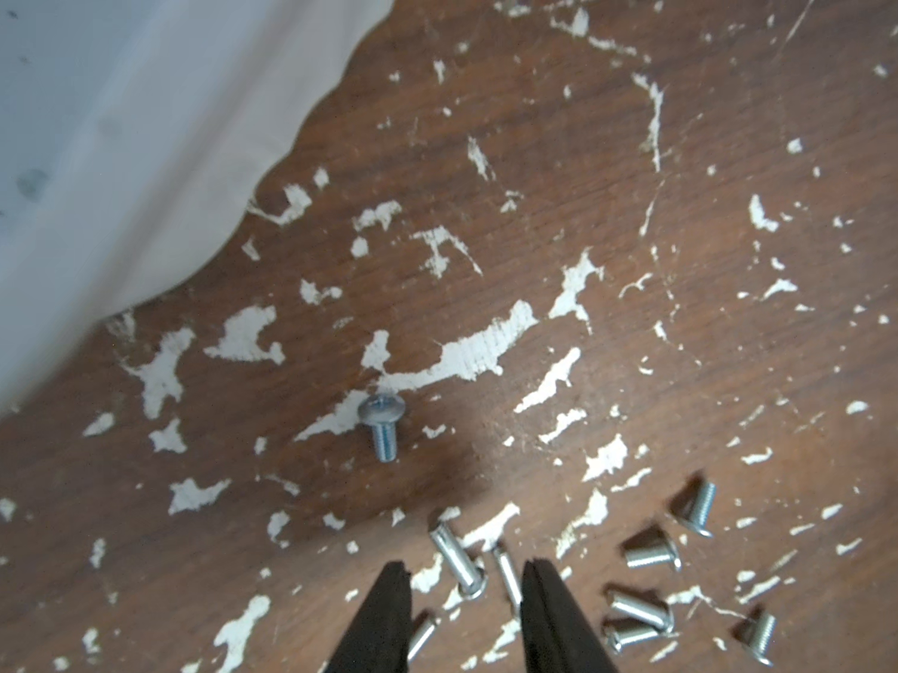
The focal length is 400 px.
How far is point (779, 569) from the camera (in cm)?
14.9
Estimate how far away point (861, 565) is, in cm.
15.9
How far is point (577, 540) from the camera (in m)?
0.13
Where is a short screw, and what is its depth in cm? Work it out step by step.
Location: (470, 575)
Edges: (439, 521), (479, 595)
Span in the image = √((479 − 439)² + (595 − 521)²) = 84 px
True span ≈ 2.4 cm
Depth = focal length × true span / span in the image = 400 × 2.4 / 84 = 11.4 cm
